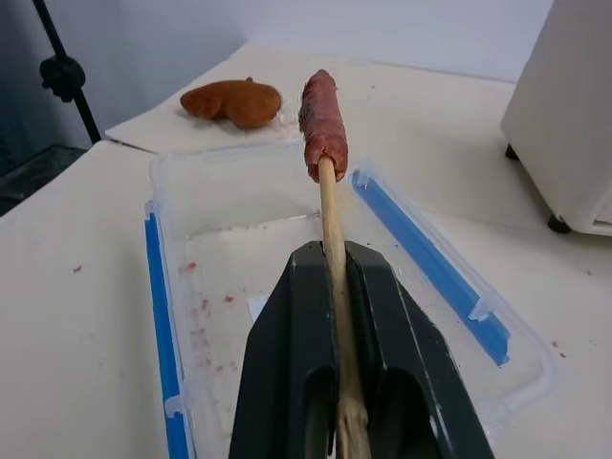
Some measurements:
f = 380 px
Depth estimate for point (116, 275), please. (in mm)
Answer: roughly 244 mm
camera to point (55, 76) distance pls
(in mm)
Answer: roughly 644 mm
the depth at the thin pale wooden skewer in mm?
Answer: roughly 85 mm
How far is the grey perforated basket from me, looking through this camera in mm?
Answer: This image doesn't seem to have a grey perforated basket in it.
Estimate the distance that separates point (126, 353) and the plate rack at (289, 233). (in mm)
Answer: I'd need a view that shows the plate rack, and this one doesn't.
